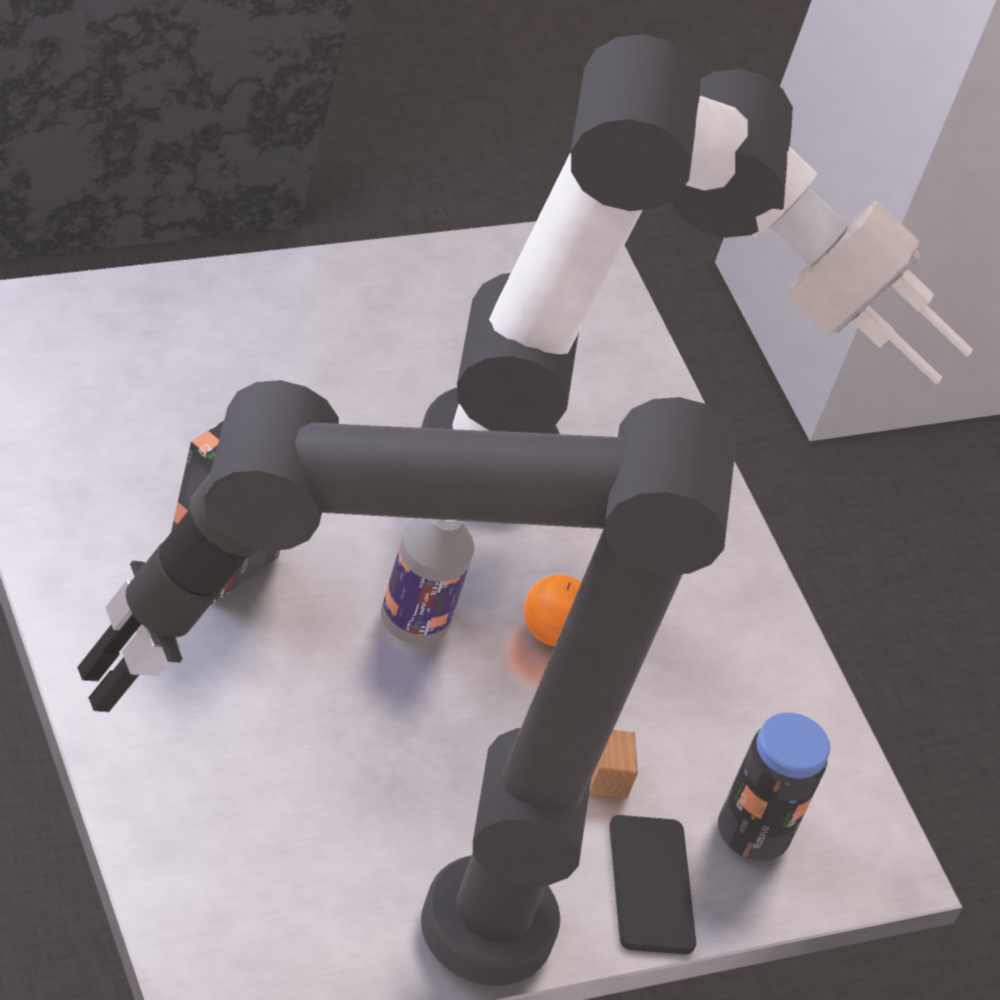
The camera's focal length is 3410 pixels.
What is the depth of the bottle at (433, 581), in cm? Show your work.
Physical size ≈ 6.6 cm
Opposite edges: (393, 569), (461, 590)
Apparent size = √((461 - 393)² + (590 - 569)²) = 71 px
Depth = focal length × physical size / apparent size = 3410 × 6.6 / 71 = 317.0 cm
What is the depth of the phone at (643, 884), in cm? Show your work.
Physical size ≈ 7.0 cm
Opposite edges: (615, 887), (689, 881)
Apparent size = √((689 - 615)² + (887 - 881)²) = 74 px
Depth = focal length × physical size / apparent size = 3410 × 7.0 / 74 = 322.6 cm
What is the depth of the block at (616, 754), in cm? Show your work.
Physical size ≈ 6.0 cm
Opposite edges: (611, 796), (620, 731)
Apparent size = √((620 - 611)² + (796 - 731)²) = 66 px
Depth = focal length × physical size / apparent size = 3410 × 6.0 / 66 = 310.0 cm
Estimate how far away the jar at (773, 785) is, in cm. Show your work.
Physical size ≈ 7.0 cm
Opposite edges: (739, 769), (809, 803)
Apparent size = √((809 - 739)² + (803 - 769)²) = 78 px
Depth = focal length × physical size / apparent size = 3410 × 7.0 / 78 = 306.0 cm
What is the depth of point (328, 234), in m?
4.774
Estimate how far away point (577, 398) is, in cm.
345.9
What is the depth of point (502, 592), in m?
3.268
